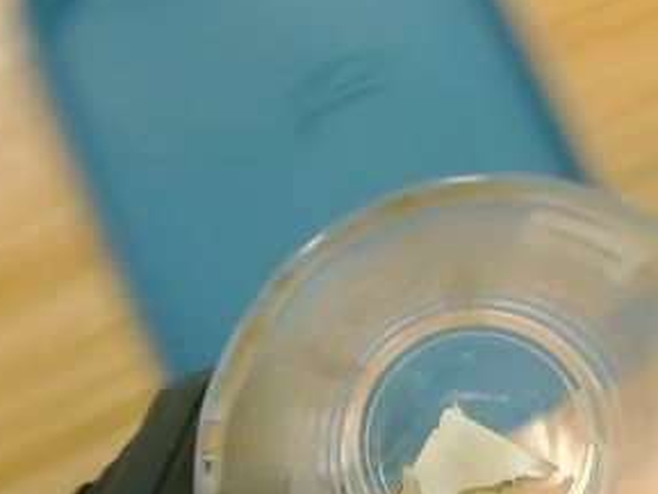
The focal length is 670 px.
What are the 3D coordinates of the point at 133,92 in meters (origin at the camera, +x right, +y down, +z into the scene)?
(-0.067, -0.053, 0.283)

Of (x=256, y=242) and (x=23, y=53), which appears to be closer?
(x=256, y=242)

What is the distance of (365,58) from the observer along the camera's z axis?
28.3cm

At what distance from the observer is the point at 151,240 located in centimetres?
26.4

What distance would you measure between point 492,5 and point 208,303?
0.161 m

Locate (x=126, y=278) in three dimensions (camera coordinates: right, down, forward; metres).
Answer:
(-0.069, 0.013, 0.262)

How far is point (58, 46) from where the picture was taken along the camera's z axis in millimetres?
290

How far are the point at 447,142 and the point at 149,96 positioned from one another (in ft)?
0.355

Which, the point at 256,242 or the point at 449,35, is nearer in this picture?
the point at 256,242

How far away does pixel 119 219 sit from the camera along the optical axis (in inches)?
10.56

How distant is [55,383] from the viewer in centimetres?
25.2

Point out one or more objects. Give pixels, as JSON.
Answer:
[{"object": "glass", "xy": [499, 374]}]

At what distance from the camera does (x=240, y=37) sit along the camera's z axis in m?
0.289

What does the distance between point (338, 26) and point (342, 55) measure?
1.2 cm

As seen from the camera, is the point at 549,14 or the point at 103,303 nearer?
the point at 103,303

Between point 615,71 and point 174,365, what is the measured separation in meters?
0.205

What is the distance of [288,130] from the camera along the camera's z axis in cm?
27.5

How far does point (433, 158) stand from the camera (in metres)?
0.267
